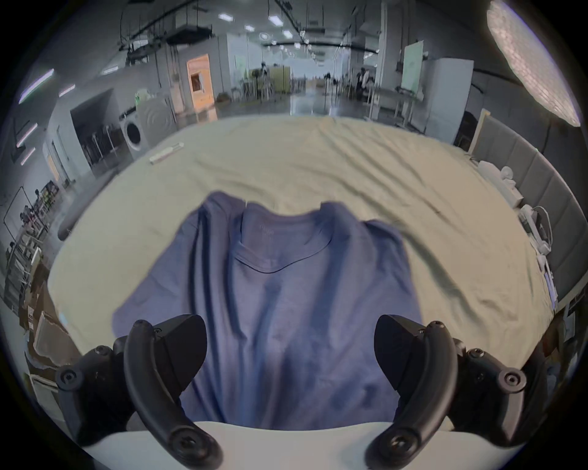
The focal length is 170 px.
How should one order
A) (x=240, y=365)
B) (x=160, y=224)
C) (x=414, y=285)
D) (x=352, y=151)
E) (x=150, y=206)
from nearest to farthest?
(x=240, y=365)
(x=414, y=285)
(x=160, y=224)
(x=150, y=206)
(x=352, y=151)

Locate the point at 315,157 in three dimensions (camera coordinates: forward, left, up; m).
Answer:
(0.395, -0.053, 0.191)

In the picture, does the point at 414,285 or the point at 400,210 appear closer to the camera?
the point at 414,285

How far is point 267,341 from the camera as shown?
0.477 ft

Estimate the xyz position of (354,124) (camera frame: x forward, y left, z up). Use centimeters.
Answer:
(66.2, -27.8, 51.0)

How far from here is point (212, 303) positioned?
0.531ft

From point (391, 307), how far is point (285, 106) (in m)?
4.633

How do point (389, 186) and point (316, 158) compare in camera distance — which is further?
point (316, 158)

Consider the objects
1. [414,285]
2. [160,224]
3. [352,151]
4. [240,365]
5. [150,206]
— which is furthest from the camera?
[352,151]

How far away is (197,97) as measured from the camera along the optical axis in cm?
441.9

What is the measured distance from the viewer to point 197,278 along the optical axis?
0.178 metres

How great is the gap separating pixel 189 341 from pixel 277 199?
25.0cm

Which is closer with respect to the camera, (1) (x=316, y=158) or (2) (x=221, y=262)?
(2) (x=221, y=262)

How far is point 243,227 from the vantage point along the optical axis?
0.218 meters

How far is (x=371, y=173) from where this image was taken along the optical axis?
35.3cm

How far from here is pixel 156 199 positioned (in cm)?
31.2

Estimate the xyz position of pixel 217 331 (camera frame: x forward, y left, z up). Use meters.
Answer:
(0.146, 0.077, -0.096)

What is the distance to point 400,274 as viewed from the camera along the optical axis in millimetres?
181

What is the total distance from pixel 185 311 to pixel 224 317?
0.047m

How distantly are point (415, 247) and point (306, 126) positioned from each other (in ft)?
1.968

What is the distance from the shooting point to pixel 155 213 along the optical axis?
27.9cm

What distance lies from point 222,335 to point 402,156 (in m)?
0.615

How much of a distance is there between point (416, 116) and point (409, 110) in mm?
259
